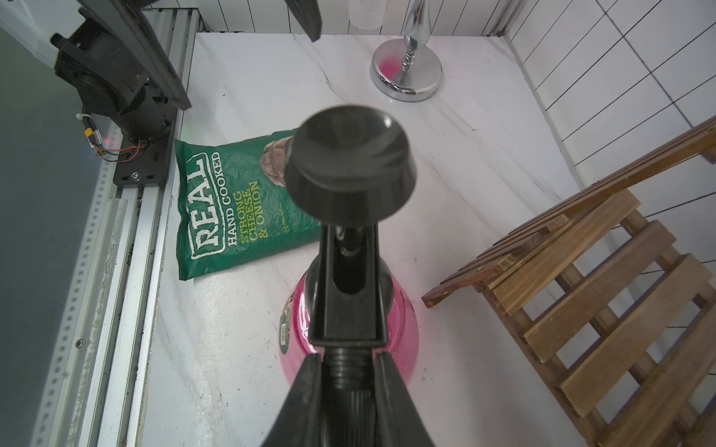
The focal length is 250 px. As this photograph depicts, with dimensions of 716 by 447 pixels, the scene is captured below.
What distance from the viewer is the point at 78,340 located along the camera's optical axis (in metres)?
0.30

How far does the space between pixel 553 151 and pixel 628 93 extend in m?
0.12

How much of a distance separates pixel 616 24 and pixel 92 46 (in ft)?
2.55

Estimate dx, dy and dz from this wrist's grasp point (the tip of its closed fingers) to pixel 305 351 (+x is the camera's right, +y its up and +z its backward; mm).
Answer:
(-27, -24, -62)

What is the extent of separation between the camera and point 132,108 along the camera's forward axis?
1.164 feet

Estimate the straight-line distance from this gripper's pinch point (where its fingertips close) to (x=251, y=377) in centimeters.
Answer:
27.7

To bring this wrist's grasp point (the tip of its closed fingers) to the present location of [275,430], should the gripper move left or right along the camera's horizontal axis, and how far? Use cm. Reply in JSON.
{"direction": "left", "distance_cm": 1.8}

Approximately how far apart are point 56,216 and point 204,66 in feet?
1.11

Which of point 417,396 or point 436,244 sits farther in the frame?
point 436,244

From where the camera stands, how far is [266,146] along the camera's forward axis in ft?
1.18

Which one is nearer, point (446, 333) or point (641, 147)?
point (446, 333)

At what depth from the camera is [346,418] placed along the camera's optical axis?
0.08 meters

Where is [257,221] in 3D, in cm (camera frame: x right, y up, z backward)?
(-12.1, 0.3, -33.8)

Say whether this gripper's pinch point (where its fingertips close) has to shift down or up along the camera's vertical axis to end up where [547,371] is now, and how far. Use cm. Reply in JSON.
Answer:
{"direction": "down", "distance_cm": 6.3}

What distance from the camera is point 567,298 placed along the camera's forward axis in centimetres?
22.5

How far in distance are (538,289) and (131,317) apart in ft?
1.53

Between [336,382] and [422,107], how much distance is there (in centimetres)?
52.7

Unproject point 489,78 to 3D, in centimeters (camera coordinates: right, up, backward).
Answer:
(32.0, 30.5, -56.2)

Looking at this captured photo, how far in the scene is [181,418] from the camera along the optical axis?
0.29 m

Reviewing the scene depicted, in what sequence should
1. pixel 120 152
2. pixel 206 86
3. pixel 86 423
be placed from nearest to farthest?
pixel 86 423 → pixel 120 152 → pixel 206 86

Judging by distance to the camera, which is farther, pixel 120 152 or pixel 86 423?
pixel 120 152

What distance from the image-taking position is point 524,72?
0.61 meters

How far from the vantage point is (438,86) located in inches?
20.69

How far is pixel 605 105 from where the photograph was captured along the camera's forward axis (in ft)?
1.49

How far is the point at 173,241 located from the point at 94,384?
0.568 ft

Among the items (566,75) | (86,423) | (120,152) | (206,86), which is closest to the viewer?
(86,423)

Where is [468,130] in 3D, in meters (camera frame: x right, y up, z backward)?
(0.240, 0.173, -0.497)
